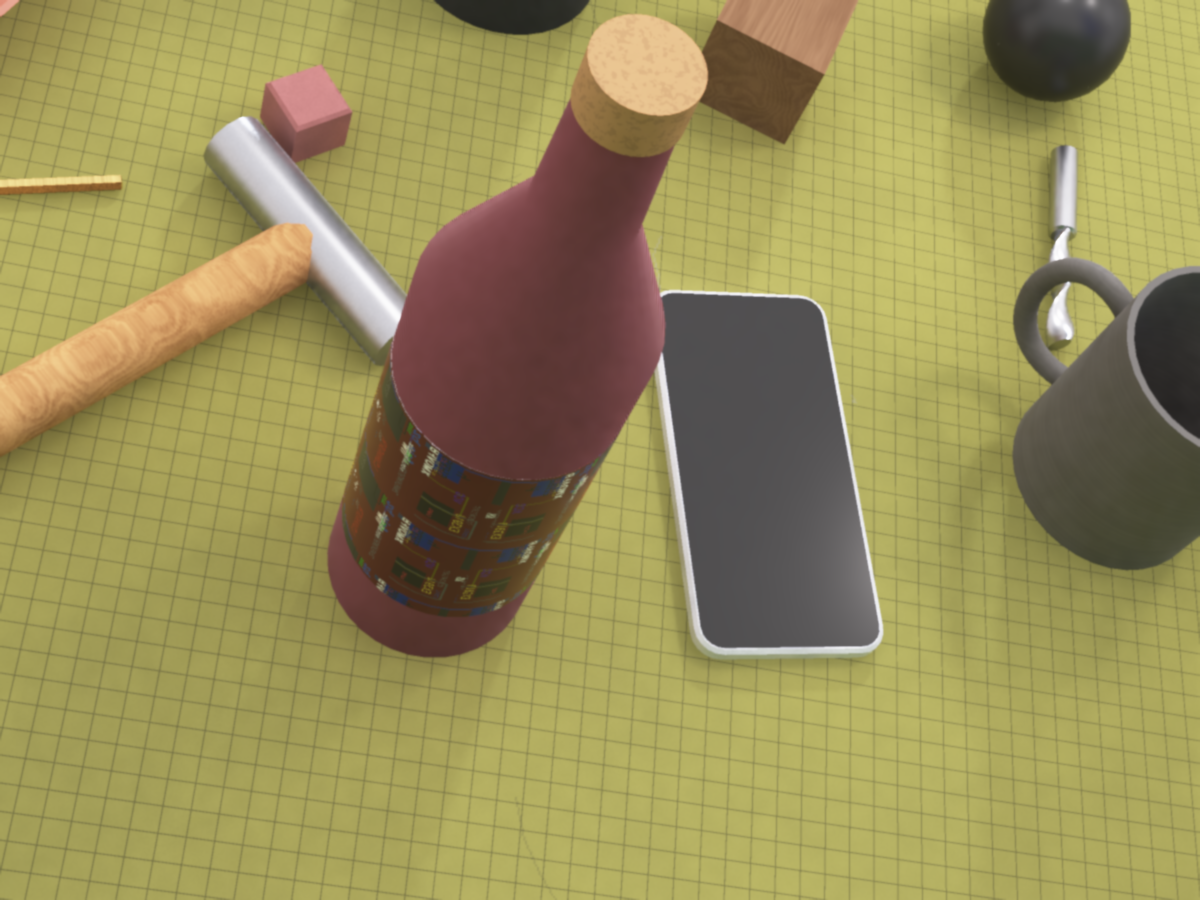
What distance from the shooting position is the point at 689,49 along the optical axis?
0.466 m

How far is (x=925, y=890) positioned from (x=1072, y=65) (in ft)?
1.238

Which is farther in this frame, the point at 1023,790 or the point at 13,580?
the point at 1023,790

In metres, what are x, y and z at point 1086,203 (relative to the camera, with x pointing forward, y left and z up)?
(0.885, -0.224, 0.114)

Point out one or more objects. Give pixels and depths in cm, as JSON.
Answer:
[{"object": "block", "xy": [771, 59], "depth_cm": 81.6}]

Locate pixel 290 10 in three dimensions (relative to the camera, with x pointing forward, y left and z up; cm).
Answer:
(81.9, 13.2, 18.7)

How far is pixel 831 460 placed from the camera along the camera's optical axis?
2.544ft

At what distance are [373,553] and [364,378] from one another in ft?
0.383

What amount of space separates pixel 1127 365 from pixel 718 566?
0.564 feet

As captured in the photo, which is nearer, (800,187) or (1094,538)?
(1094,538)

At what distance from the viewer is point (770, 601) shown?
0.739 m

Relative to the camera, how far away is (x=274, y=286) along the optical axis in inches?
28.90

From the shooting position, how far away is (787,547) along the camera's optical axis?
752mm

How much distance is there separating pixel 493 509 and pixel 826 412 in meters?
0.234

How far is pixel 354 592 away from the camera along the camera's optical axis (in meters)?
0.684

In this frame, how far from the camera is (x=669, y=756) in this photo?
708 millimetres

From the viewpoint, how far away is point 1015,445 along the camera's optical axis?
0.809 m

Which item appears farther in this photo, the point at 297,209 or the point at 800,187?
the point at 800,187
